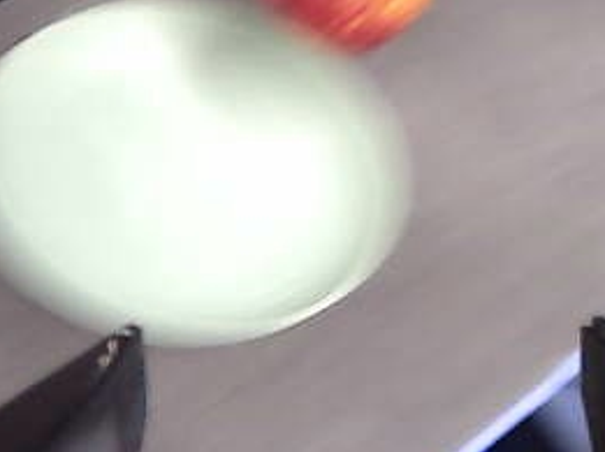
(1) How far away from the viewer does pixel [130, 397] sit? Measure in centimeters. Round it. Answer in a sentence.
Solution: The camera's distance to pixel [130, 397] comes out to 13 cm.
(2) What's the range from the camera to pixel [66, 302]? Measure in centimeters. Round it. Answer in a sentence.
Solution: In camera coordinates, pixel [66, 302] has a depth of 47 cm.
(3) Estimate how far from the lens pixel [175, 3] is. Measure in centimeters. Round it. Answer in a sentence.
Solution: The camera's distance to pixel [175, 3] comes out to 56 cm.
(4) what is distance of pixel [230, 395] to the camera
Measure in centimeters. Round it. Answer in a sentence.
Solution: The picture puts pixel [230, 395] at a depth of 47 cm.
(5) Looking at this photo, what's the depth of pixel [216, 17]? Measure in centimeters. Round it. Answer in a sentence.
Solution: Measured from the camera, pixel [216, 17] is 56 cm away.
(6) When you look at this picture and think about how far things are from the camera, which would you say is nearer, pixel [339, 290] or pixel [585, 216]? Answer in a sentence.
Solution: In the comparison between pixel [339, 290] and pixel [585, 216], the closer to the camera is pixel [339, 290].
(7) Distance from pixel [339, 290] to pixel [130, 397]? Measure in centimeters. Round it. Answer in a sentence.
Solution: A string stretched from pixel [130, 397] to pixel [339, 290] would measure 36 cm.
